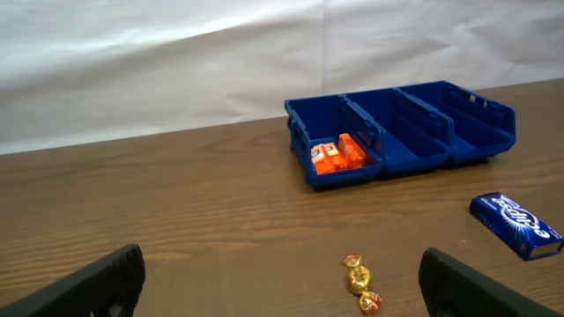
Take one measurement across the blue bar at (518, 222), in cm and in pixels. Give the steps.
True size ≈ 4.1 cm
Edges: (504, 242), (527, 211)
Size in the image = √((527 − 504)² + (242 − 211)²) = 39 px
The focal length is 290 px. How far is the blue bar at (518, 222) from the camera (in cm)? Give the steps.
Distance = focal length × true size ÷ size in the image = 290 × 4.1 ÷ 39 = 30.5 cm
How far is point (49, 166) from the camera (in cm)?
51.1
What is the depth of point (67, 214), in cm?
39.4
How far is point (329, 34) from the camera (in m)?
0.548
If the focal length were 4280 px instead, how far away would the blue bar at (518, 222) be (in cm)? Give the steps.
Distance = focal length × true size ÷ size in the image = 4280 × 4.1 ÷ 39 = 449.9 cm
